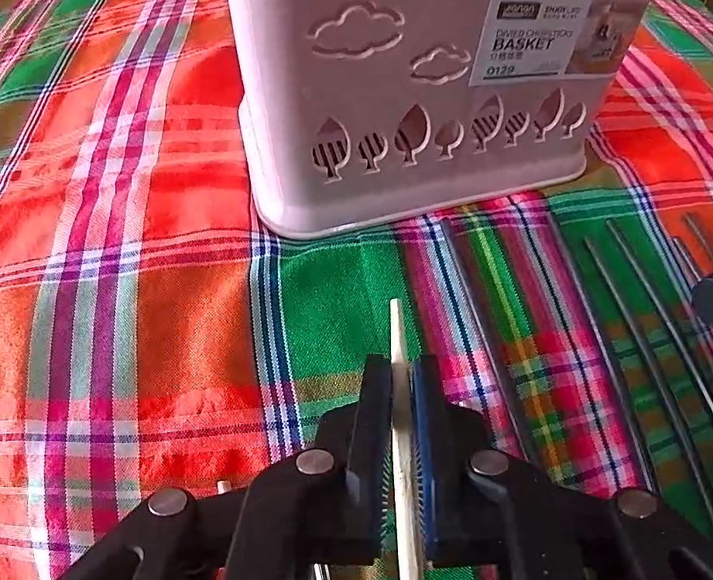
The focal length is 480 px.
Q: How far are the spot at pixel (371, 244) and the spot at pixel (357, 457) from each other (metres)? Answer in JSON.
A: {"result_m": 0.097}
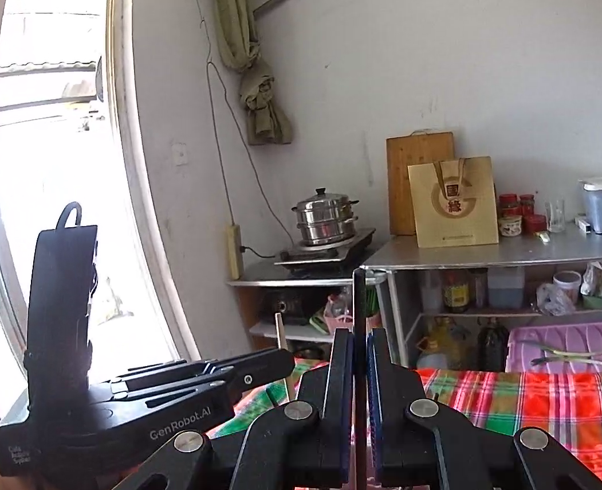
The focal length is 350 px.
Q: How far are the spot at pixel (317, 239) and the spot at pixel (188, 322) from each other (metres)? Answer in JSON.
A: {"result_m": 0.646}
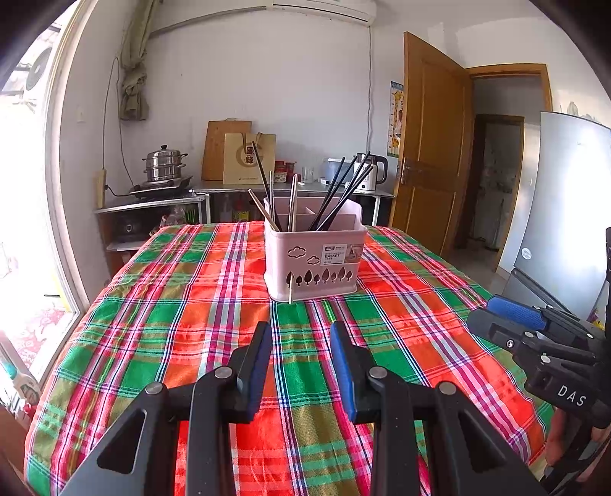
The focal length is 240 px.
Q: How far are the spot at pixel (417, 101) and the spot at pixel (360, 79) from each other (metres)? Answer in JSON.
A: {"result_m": 0.538}
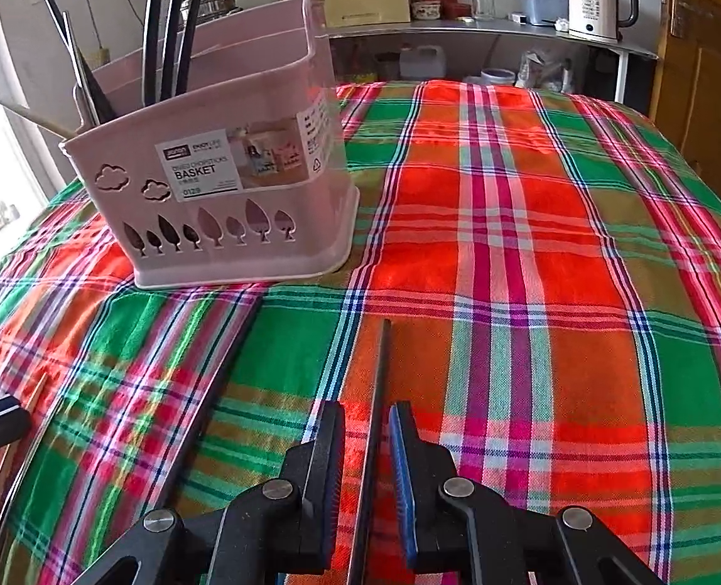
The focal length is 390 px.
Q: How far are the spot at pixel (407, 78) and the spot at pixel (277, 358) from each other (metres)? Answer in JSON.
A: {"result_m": 1.343}
